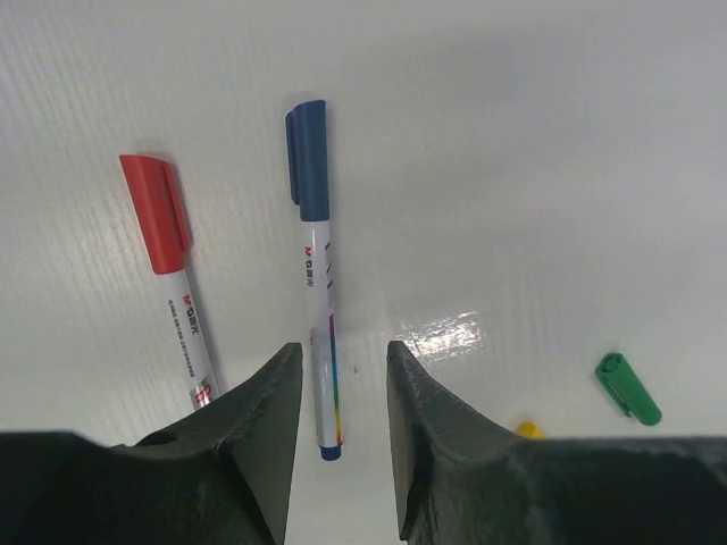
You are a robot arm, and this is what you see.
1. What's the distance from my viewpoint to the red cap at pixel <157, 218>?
about 15.1 centimeters
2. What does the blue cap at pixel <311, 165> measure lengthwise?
about 4.0 centimeters
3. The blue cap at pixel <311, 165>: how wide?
about 1.4 centimeters
